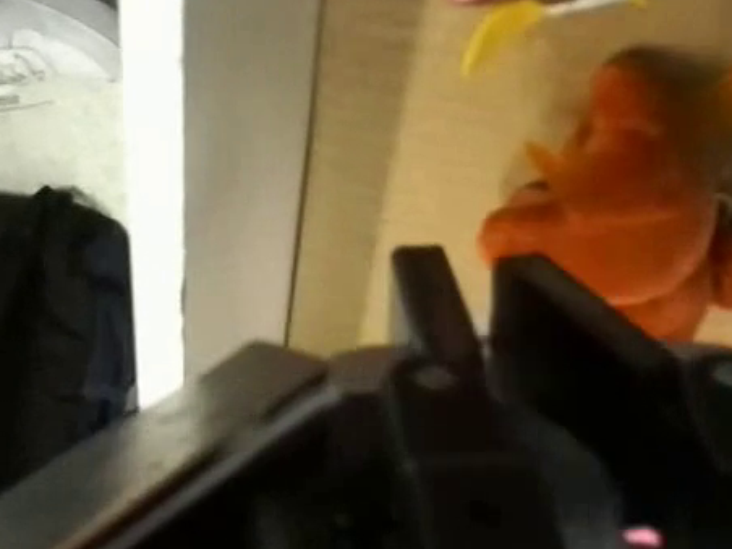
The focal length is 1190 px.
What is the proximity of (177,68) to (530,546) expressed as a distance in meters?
0.12

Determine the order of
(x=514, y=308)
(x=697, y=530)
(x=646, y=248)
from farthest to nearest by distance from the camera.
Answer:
(x=646, y=248) > (x=514, y=308) > (x=697, y=530)

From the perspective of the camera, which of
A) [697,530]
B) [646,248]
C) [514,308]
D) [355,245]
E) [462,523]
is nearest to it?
[462,523]

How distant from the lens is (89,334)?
1195mm

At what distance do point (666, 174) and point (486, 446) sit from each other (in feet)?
0.53

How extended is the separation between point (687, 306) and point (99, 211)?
39.64 inches

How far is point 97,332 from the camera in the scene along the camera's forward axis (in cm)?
119.7

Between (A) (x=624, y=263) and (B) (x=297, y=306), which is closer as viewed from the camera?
(A) (x=624, y=263)

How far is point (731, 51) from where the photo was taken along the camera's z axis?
0.26 m

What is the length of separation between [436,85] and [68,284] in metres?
0.97

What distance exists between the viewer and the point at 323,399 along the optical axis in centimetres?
12.1

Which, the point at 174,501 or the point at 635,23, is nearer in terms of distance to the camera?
the point at 174,501

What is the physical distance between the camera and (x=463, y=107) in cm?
27.8

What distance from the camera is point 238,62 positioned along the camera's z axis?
21.5 centimetres

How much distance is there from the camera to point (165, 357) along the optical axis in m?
0.24

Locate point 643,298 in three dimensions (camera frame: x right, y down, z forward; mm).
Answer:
(59, 5, 259)

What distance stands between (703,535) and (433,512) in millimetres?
33

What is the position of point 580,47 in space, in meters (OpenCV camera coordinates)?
(0.047, -0.050, 0.262)

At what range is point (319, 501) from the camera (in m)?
0.12

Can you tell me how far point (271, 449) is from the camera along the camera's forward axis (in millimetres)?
114

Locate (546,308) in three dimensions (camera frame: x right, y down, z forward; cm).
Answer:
(2.3, 0.4, 15.4)

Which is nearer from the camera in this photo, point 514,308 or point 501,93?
point 514,308

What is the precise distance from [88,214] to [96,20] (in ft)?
0.96
